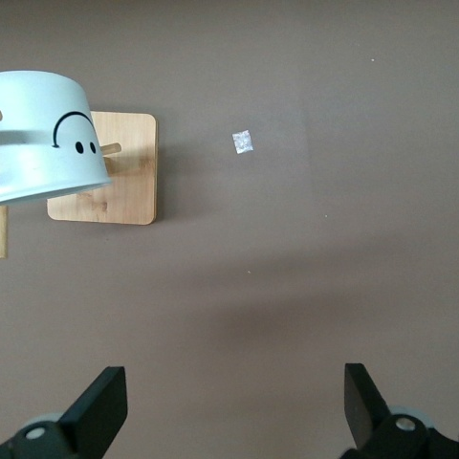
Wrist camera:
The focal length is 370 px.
hand-frame displacement to the cup: left by 15 centimeters, up by 11 centimeters, forward by 11 centimeters
